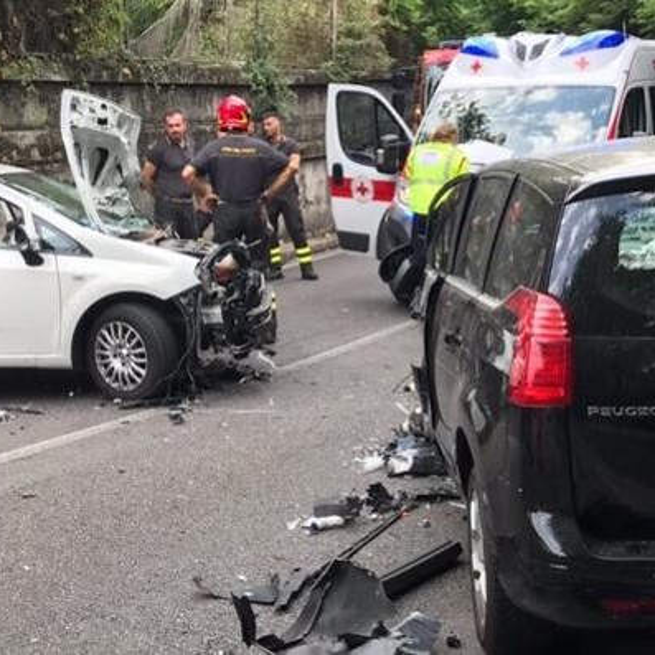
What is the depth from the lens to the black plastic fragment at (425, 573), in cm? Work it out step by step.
Edge pixels: (384, 590), (462, 547)
Actual size across the view ~ 34.5 cm
Apparent size = sqrt((462 - 384)**2 + (590 - 547)**2) = 89 px
Focal length ~ 1320 px
Distance from the camera = focal length * actual size / apparent size = 1320 * 34.5 / 89 = 511.7 cm
